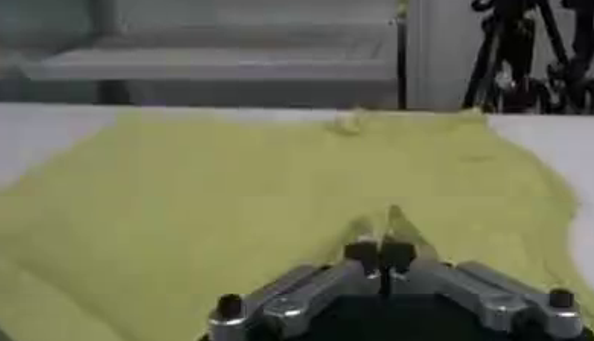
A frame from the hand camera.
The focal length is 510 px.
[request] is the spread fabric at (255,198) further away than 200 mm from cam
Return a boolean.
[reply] True
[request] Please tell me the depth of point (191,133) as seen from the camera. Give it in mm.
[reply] 605 mm
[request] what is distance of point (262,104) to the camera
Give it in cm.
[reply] 155.7 cm
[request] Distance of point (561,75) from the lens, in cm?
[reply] 106.3 cm
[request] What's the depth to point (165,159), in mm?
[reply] 548 mm
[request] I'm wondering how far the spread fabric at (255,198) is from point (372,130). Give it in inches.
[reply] 7.1 in
